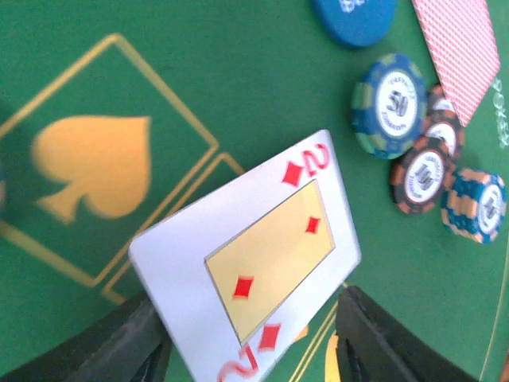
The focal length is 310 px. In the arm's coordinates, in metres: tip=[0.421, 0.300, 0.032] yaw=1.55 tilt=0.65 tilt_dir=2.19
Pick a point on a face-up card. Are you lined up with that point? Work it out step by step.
Face-up card: pixel (237, 270)
Where the gripper would land if lowered vertically: (253, 297)
Error right in the image ≈ -0.006 m
Error up in the image ≈ 0.010 m
Image right, in the arm's axes = (cos(yaw), sin(yaw)) = (cos(1.55), sin(1.55)) = (0.021, 1.000)
Image up, in the arm's axes = (-sin(yaw), cos(yaw)) = (-1.000, 0.021)
Move = error right · image right + error up · image up = -0.006 · (0.021, 1.000) + 0.010 · (-1.000, 0.021) = (-0.010, -0.006) m
New position = tip + move = (0.421, 0.300) + (-0.010, -0.006) = (0.411, 0.294) m
Length of the move = √((-0.010)² + (-0.006)²) = 0.012 m
Lined up (within 0.02 m)? 0.012 < 0.02, so yes
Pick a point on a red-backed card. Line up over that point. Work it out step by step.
Red-backed card: pixel (456, 27)
Where the gripper would land if lowered vertically: (253, 297)
Error right in the image ≈ 0.130 m
Error up in the image ≈ 0.116 m
Image right, in the arm's axes = (cos(yaw), sin(yaw)) = (cos(1.55), sin(1.55)) = (0.021, 1.000)
Image up, in the arm's axes = (-sin(yaw), cos(yaw)) = (-1.000, 0.021)
Move = error right · image right + error up · image up = 0.130 · (0.021, 1.000) + 0.116 · (-1.000, 0.021) = (-0.113, 0.132) m
New position = tip + move = (0.421, 0.300) + (-0.113, 0.132) = (0.308, 0.432) m
Length of the move = √((-0.113)² + 0.132²) = 0.174 m
Already lined up (within 0.02 m)? 0.174 ≥ 0.02, so no
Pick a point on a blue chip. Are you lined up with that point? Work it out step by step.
Blue chip: pixel (355, 23)
Where the gripper would land if lowered vertically: (253, 297)
Error right in the image ≈ 0.051 m
Error up in the image ≈ 0.098 m
Image right, in the arm's axes = (cos(yaw), sin(yaw)) = (cos(1.55), sin(1.55)) = (0.021, 1.000)
Image up, in the arm's axes = (-sin(yaw), cos(yaw)) = (-1.000, 0.021)
Move = error right · image right + error up · image up = 0.051 · (0.021, 1.000) + 0.098 · (-1.000, 0.021) = (-0.097, 0.053) m
New position = tip + move = (0.421, 0.300) + (-0.097, 0.053) = (0.324, 0.353) m
Length of the move = √((-0.097)² + 0.053²) = 0.111 m
Lined up (within 0.02 m)? 0.111 ≥ 0.02, so no
